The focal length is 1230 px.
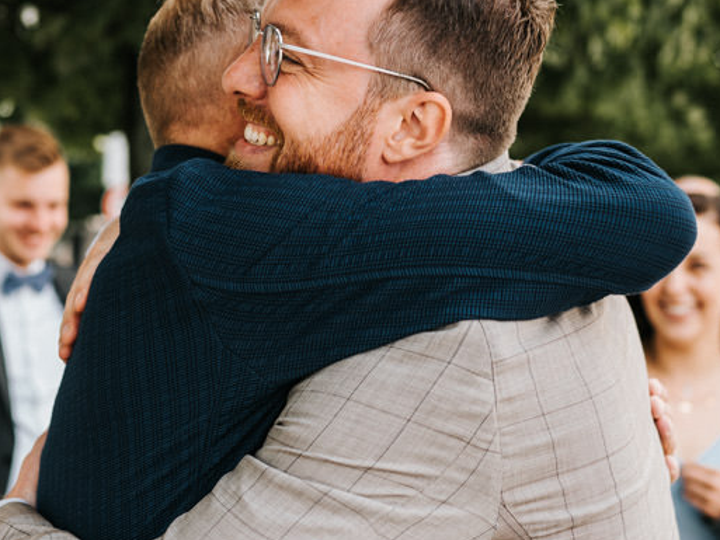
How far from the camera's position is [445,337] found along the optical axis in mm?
1258

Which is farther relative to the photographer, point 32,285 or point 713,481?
point 32,285

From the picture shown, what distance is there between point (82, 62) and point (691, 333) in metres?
3.69

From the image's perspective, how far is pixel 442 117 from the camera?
1.47 metres

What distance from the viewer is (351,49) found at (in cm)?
145

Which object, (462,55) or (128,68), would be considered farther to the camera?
(128,68)

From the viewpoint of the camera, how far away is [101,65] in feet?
21.4

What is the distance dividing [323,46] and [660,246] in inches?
17.6

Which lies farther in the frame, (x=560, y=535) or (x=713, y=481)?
(x=713, y=481)

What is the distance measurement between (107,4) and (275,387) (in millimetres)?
4654

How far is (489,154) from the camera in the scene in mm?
1533

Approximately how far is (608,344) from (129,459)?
1.84 feet

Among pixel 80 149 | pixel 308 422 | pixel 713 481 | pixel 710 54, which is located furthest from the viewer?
pixel 80 149

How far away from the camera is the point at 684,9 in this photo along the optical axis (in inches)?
206

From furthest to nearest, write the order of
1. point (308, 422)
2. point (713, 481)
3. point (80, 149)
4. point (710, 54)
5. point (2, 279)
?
point (80, 149) > point (710, 54) > point (2, 279) > point (713, 481) > point (308, 422)

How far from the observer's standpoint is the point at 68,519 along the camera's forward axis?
1416mm

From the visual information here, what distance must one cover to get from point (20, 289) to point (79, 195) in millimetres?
39166

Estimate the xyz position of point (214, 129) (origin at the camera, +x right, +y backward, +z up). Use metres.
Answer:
(-0.22, -1.84, 0.21)

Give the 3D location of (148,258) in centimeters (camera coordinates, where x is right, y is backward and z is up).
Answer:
(-23, -135, 1)

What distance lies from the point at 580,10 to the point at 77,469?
371 centimetres

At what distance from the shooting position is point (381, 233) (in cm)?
126

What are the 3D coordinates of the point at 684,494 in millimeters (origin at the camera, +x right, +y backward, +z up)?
(797, -3085, -554)

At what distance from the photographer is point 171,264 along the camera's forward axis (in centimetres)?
132
